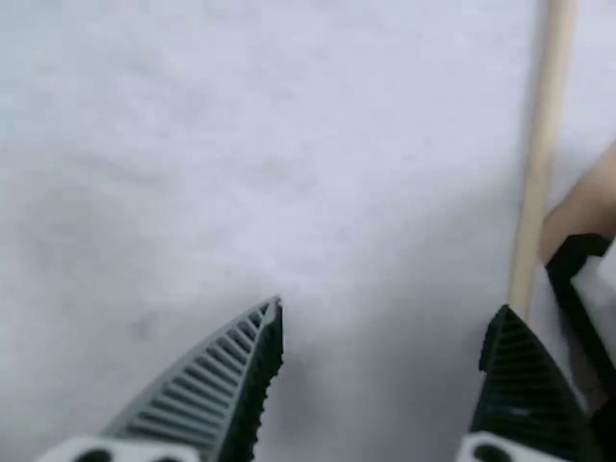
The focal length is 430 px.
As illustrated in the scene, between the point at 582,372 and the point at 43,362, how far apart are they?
189 mm

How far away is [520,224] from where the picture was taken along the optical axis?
0.133m

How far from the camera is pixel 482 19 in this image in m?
0.114

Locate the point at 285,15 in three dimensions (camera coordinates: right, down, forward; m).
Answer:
(-0.006, -0.057, 0.115)

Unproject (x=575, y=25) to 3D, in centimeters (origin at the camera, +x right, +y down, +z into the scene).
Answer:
(6.9, -5.4, 11.3)

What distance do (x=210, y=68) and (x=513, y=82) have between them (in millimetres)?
83

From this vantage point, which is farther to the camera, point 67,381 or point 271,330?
point 67,381

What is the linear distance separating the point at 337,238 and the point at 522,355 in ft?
0.198

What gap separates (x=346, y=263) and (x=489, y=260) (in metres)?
0.045

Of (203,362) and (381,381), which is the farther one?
(381,381)

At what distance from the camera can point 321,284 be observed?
14.2cm

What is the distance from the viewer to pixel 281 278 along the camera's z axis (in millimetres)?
142

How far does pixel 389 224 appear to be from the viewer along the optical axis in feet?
0.442

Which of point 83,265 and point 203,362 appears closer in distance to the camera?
point 203,362

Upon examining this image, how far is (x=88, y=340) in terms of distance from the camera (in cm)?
15.3

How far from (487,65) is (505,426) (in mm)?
90

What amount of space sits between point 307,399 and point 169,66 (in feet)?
0.391

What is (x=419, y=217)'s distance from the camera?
0.133 metres

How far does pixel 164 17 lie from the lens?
11.6cm

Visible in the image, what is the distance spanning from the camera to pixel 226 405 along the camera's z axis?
0.089 m

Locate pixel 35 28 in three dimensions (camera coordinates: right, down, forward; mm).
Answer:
(-75, -55, 118)
